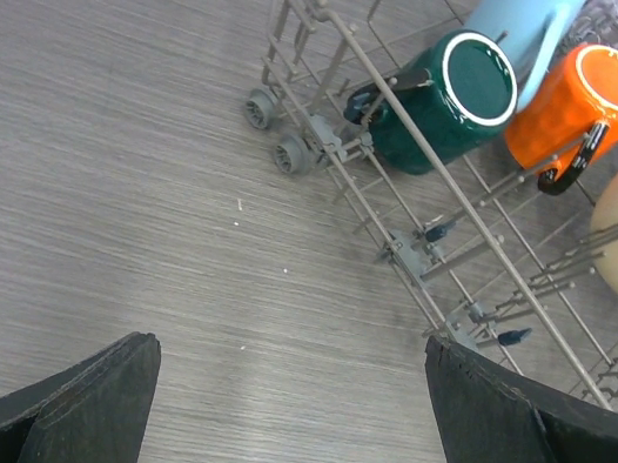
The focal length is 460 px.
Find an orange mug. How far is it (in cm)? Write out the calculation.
Position in the image: (578, 107)
Endpoints: (546, 78), (608, 149)
Span in pixels = √((608 − 546)² + (149 − 78)²) = 94 px
Actual span ≈ 7.9 cm
Distance from the camera = focal length × actual span / span in pixels = 460 × 7.9 / 94 = 38.7 cm
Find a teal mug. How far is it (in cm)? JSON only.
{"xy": [454, 100], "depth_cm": 31.5}
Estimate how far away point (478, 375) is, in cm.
10.5
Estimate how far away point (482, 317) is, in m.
0.379
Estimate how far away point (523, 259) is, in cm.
44.5
